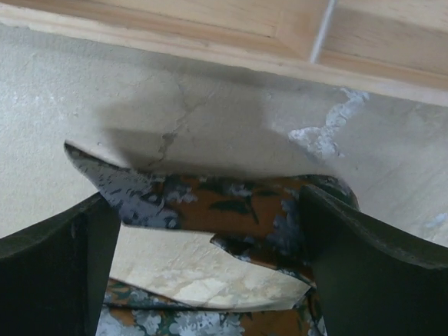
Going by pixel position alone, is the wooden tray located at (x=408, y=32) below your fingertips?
No.

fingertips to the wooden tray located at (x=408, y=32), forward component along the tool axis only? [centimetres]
6.3cm forward.

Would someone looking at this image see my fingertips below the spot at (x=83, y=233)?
No.

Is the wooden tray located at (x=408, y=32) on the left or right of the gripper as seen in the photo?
right

